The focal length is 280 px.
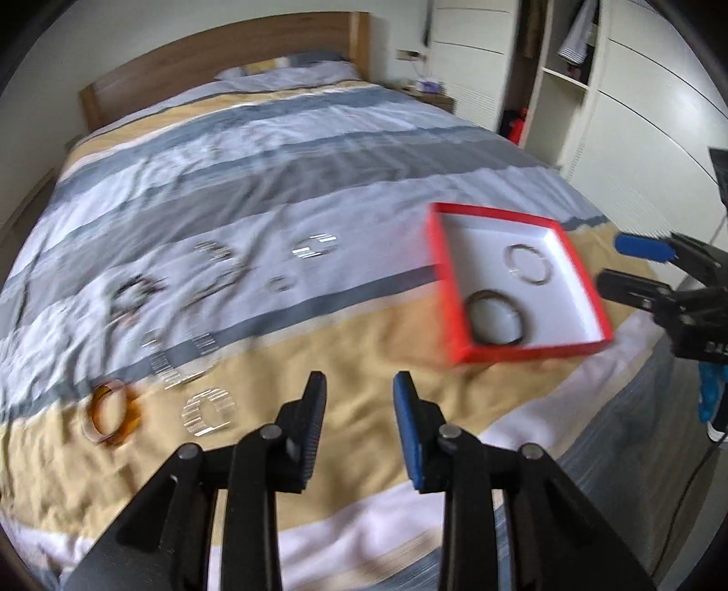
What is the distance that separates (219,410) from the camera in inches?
8.03

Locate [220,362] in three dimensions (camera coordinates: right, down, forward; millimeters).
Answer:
(-128, 52, 230)

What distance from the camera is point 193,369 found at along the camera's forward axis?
0.735ft

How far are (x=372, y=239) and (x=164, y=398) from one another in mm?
291

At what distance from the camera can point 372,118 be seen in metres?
0.655

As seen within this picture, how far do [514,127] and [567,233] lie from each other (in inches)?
54.19

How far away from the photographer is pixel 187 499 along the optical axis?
45 millimetres

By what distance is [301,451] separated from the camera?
0.070m

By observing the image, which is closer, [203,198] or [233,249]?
[233,249]

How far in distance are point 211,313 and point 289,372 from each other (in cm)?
11.1

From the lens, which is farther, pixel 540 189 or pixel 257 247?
pixel 540 189

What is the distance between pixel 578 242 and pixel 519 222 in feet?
0.417

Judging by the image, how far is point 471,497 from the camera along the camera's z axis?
0.050m

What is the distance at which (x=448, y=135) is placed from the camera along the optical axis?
0.579 meters

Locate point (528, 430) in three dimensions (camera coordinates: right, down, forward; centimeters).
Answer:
(14.8, 10.9, 19.6)

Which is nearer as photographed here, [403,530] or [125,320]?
[403,530]

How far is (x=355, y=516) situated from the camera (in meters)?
0.166
